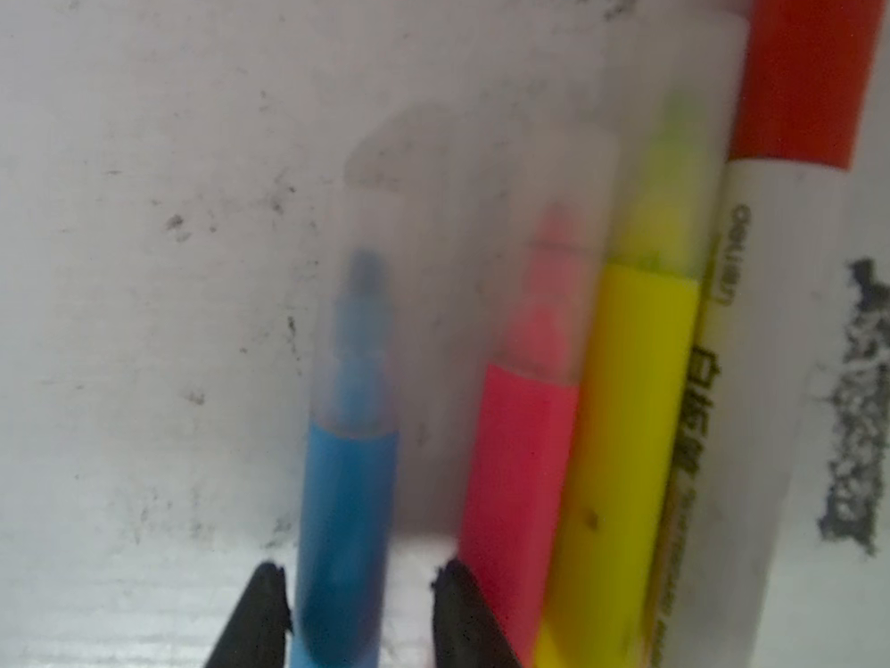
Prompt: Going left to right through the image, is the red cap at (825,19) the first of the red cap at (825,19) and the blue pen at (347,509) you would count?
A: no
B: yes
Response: A

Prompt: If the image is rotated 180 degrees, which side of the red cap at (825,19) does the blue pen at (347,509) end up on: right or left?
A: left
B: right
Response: B

